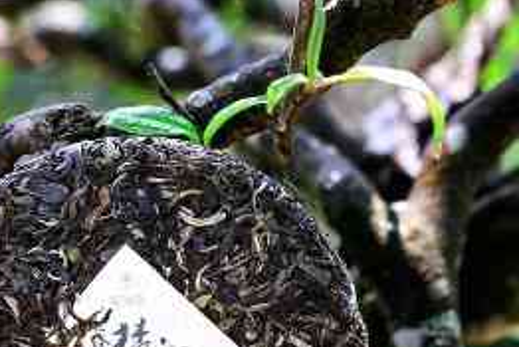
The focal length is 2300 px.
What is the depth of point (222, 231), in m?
0.994
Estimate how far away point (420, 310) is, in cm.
124.8
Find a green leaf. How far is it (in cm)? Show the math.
Position in the image: (403, 84)
Edge pixels: (351, 68), (444, 114)
Span in the image = sqrt((444 - 351)**2 + (114 - 68)**2) = 104 px
Physical span ~ 4.4 cm
Distance from the camera = focal length * physical span / span in the image = 2300 * 4.4 / 104 = 97.3 cm
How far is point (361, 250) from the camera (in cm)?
129.1
